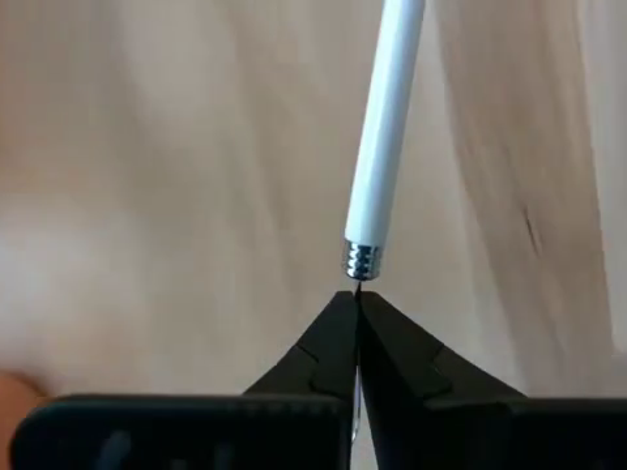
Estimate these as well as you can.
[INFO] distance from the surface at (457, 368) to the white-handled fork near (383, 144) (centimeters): 5.0
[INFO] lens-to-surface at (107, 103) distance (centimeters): 16.8
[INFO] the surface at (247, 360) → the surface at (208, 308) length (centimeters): 2.7
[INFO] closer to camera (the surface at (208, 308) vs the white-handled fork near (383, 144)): white-handled fork near (383, 144)
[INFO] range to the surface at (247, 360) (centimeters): 17.3
